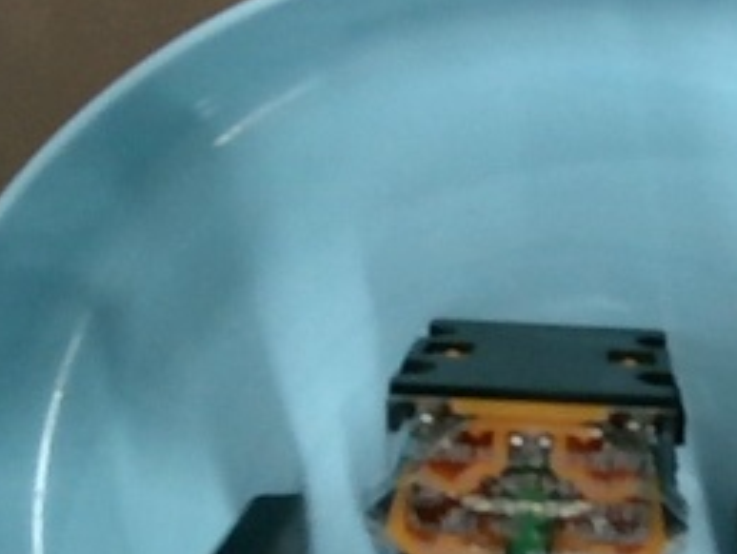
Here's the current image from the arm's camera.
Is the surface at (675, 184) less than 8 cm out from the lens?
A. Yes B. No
B.
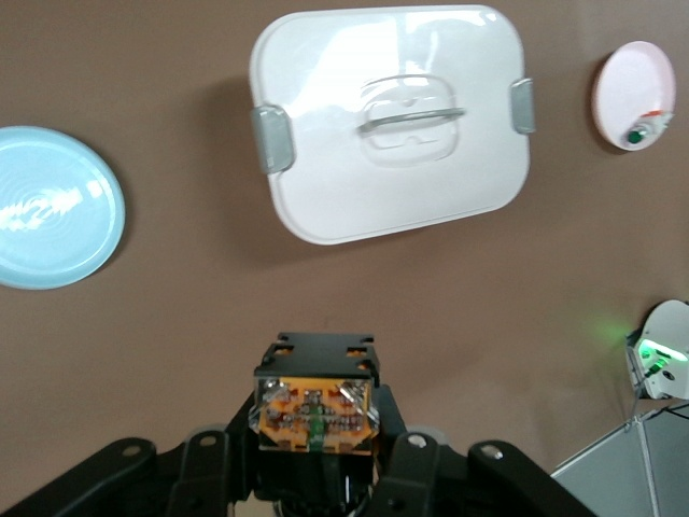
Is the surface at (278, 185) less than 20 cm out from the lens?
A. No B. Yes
A.
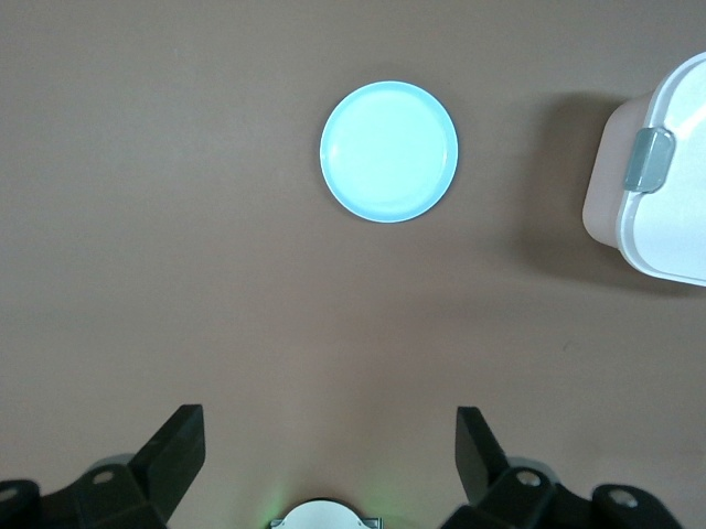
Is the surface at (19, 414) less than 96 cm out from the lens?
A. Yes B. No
A.
